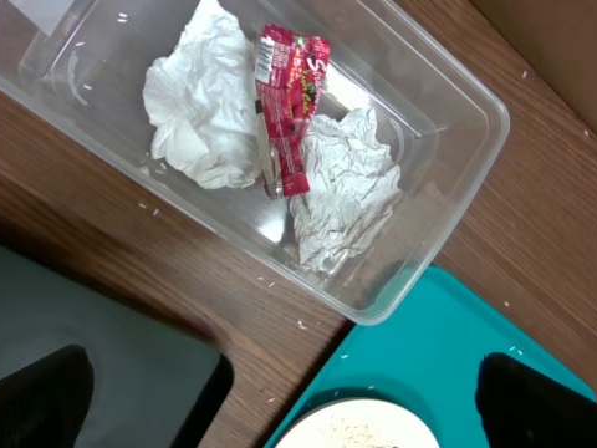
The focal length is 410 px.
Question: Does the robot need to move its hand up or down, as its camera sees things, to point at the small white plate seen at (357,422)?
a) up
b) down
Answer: b)

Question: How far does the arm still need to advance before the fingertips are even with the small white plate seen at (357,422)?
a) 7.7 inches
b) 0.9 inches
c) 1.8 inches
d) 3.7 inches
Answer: a)

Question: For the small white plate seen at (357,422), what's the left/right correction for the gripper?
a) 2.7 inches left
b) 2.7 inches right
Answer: b)

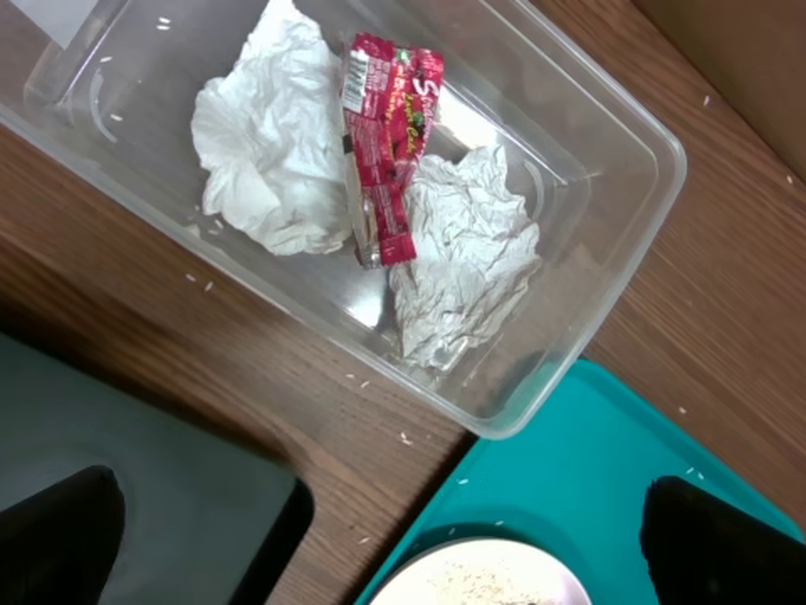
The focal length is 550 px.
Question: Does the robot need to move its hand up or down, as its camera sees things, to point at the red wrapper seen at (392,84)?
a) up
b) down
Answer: a)

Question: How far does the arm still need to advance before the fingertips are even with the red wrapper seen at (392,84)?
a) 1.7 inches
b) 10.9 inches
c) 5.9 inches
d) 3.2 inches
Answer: b)

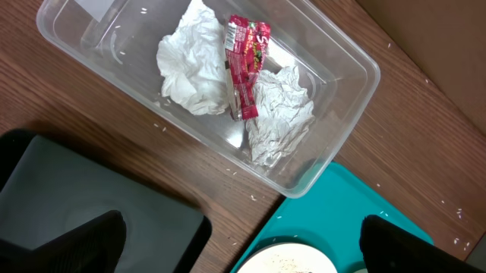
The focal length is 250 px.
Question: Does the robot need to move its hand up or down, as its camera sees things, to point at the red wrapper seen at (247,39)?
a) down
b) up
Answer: b)

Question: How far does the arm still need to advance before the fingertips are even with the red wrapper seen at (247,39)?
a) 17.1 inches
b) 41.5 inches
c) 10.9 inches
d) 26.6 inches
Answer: c)

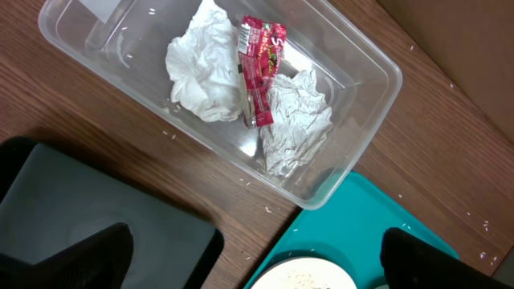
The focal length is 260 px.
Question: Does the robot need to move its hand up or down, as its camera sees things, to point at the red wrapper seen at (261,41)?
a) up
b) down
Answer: a)

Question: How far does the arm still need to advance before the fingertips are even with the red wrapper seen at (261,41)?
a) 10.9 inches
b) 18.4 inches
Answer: a)

